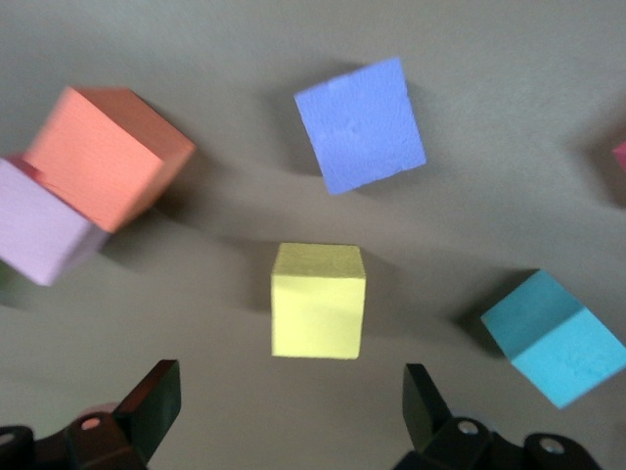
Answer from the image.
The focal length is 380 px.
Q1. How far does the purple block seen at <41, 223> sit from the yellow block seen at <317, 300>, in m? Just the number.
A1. 0.174

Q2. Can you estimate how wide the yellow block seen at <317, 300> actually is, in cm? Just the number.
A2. 5.9

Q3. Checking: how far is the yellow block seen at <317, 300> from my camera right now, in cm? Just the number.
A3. 24.2

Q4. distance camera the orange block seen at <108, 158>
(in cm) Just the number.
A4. 21.4

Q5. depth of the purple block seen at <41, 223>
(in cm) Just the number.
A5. 22.7

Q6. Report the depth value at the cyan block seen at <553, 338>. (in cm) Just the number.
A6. 25.4

